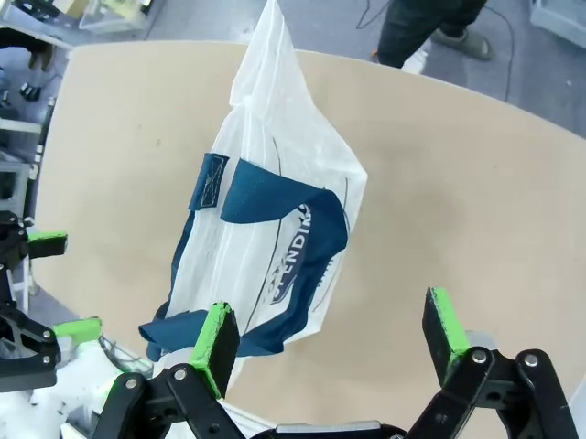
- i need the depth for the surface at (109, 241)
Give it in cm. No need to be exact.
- approx. 57 cm
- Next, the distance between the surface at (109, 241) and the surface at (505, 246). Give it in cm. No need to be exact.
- approx. 68 cm
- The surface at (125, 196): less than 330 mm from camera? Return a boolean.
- false
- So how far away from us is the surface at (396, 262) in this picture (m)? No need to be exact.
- approx. 0.45 m
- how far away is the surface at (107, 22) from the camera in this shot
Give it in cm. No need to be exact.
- approx. 142 cm
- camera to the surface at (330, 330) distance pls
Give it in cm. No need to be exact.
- approx. 47 cm
